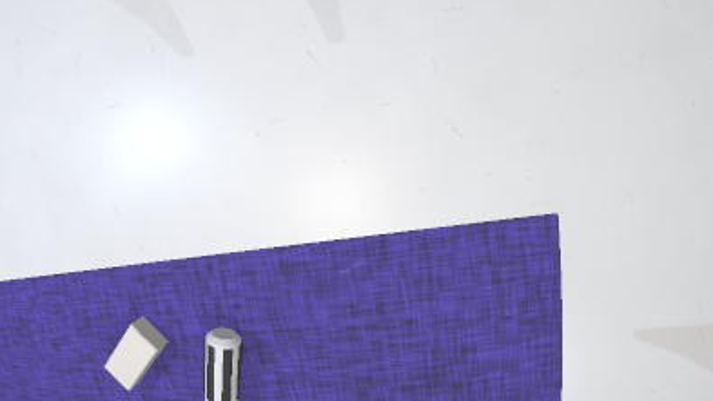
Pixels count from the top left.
Q: Depth estimate for the block near 135,352, please. (Unit: centimetres)
A: 26.0 centimeters, roughly.
Q: Work out how far the point at 298,193 is from the camera's viewpoint. (Unit: centimetres)
A: Maybe 25.2 centimeters.
Q: Verify: the point at 64,296 has smaller depth from the camera than the point at 581,342.
A: No
Q: Tell me if the point at 458,327 is nearer to the camera than 20 centimeters.
A: No
Q: Taking depth into account, what's the distance between the screwdriver near 222,374 and the block near 135,352? (Unit: centimetres)
A: It comes to 6.7 centimeters.
Q: How far off is the screwdriver near 222,374 from whoever took this picture? (Unit: centimetres)
A: I'd estimate 24.8 centimeters.
Q: Camera distance of the point at 9,204? (Unit: centimetres)
A: Maybe 28.1 centimeters.
Q: Range to the point at 481,267? (Unit: centimetres)
A: Roughly 24.4 centimeters.
